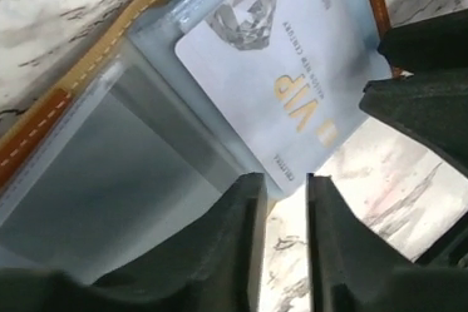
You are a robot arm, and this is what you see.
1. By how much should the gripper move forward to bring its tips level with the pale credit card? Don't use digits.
thirty-five millimetres
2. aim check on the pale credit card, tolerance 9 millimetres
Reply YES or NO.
NO
